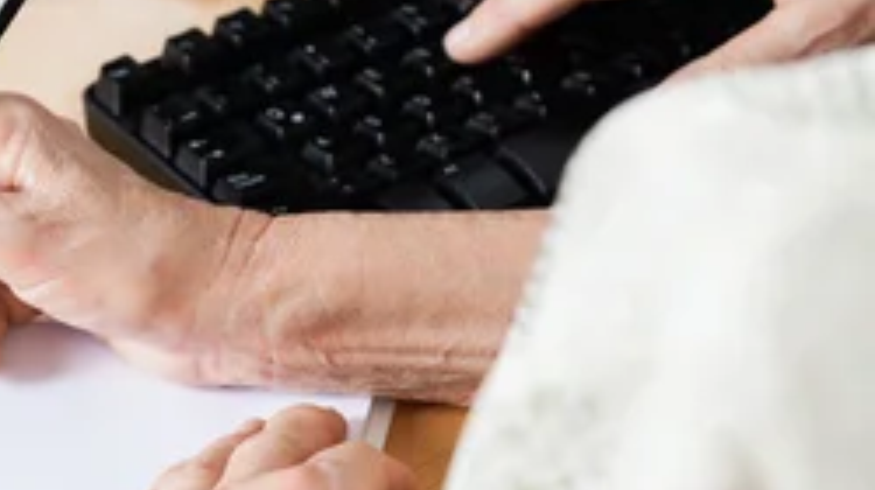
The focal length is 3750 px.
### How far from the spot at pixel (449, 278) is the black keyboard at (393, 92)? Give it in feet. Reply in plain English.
Around 0.4 ft.

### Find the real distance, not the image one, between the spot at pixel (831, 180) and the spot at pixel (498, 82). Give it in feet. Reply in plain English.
They're about 1.6 ft apart.

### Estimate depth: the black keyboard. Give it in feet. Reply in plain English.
Maybe 4.5 ft.

